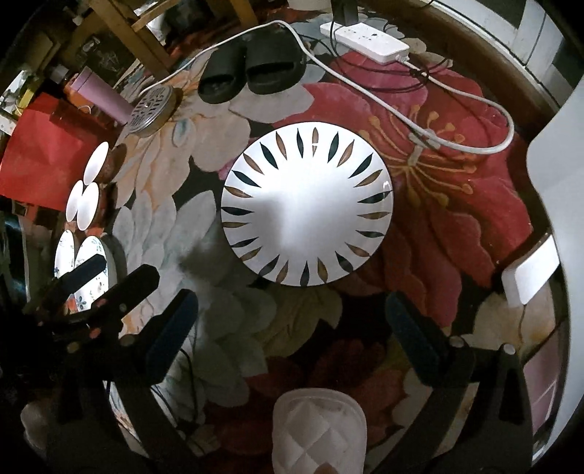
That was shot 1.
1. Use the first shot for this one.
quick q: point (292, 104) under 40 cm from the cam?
yes
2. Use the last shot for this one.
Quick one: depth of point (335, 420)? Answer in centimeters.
17.4
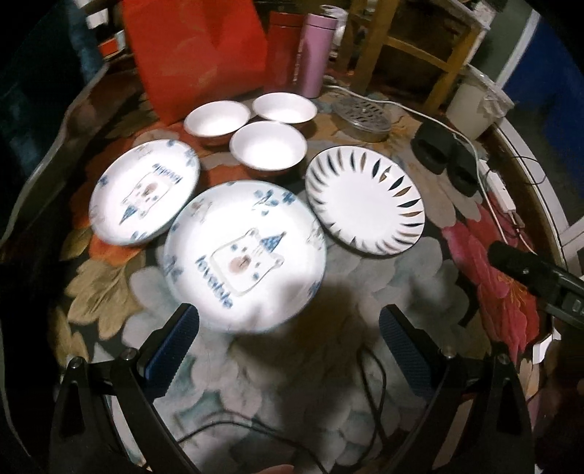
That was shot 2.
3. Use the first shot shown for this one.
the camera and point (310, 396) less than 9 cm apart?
no
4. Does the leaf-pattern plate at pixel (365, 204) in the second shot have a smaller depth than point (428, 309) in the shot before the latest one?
no
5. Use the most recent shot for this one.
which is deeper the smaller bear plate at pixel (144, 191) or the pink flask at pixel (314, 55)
pink flask
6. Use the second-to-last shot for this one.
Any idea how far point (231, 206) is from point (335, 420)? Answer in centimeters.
28.0
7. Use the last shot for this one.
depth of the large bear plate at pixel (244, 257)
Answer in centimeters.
27.0
